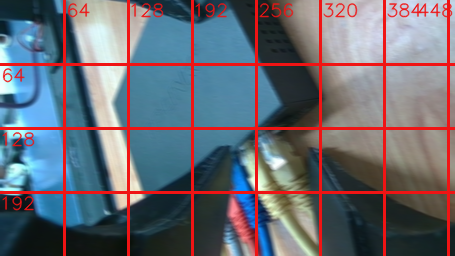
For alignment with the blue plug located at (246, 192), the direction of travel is left.
